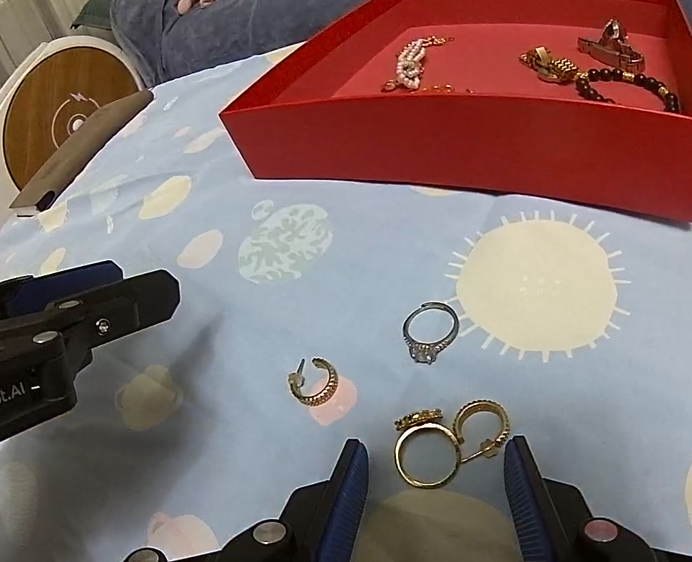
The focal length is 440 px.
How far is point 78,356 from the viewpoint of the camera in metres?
0.110

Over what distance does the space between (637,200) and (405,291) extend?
4.00 inches

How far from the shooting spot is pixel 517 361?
0.134m

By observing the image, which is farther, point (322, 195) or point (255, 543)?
point (322, 195)

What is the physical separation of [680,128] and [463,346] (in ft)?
0.363

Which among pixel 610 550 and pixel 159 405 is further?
pixel 159 405

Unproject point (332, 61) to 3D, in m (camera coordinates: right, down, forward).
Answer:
(-0.016, -0.162, 0.297)

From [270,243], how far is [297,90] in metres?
0.124

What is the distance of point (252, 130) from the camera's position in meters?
0.226

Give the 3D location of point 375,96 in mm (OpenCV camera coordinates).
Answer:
(10, -78, 173)

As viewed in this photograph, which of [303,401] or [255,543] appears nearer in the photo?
[255,543]

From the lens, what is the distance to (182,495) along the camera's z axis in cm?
14.5

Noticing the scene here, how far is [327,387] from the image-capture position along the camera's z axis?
0.152m

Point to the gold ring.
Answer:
[427,456]

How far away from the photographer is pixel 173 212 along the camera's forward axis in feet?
0.901

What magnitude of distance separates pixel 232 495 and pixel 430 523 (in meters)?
0.071

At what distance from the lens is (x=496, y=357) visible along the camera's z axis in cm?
13.8

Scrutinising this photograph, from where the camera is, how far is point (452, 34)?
326mm
